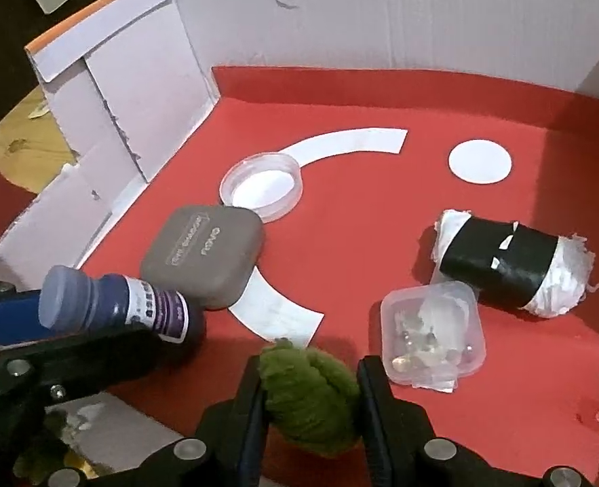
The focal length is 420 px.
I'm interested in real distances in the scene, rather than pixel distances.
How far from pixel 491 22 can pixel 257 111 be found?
0.155 m

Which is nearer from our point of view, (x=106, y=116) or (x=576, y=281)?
(x=576, y=281)

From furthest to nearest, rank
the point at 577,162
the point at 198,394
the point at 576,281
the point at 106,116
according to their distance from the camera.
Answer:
the point at 106,116 → the point at 577,162 → the point at 198,394 → the point at 576,281

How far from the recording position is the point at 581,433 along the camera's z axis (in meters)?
0.100

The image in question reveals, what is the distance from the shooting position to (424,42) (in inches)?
7.74

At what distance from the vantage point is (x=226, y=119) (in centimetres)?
26.7

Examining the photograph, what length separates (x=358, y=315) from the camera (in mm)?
157

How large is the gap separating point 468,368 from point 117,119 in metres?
0.216

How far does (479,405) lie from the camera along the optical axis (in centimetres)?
12.0

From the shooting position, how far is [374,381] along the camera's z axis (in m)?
0.102

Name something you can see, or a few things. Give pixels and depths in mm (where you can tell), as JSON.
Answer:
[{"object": "small clear plastic box", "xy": [433, 335]}, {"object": "grey case", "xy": [206, 254], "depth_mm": 167}, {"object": "green fuzzy ball", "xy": [311, 400], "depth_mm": 97}, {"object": "black-and-white wrapped roll", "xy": [515, 271], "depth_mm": 129}]

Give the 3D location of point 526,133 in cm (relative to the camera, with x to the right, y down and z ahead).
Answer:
(12.0, -6.0, 19.5)

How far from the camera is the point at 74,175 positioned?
0.202 meters

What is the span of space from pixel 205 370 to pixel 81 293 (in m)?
0.058

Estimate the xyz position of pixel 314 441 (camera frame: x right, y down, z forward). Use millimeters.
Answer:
(4, 50, 98)

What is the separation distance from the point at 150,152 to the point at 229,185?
0.073 meters

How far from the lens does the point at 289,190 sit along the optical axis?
20.7 centimetres

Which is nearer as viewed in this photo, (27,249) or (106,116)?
(27,249)
